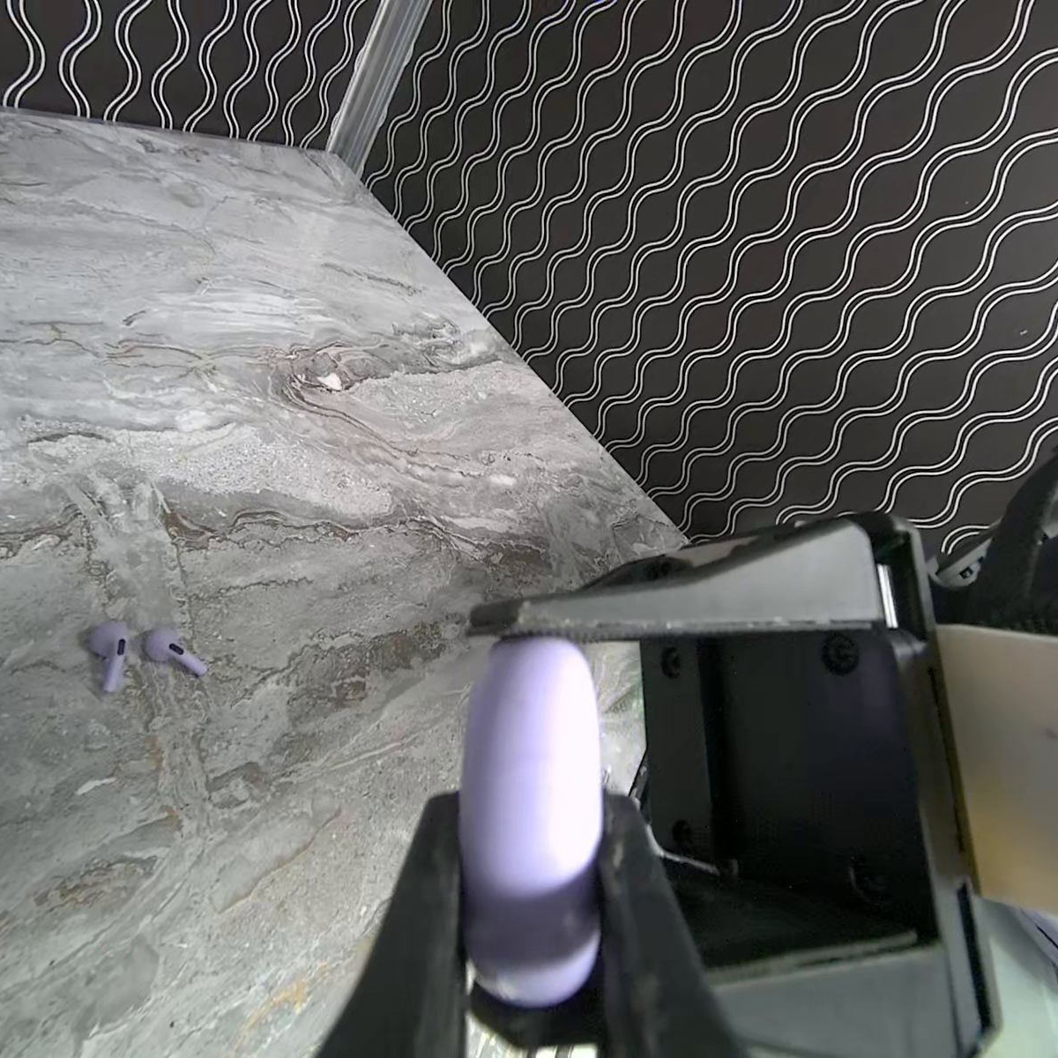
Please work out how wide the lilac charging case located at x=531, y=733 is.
1.9 centimeters
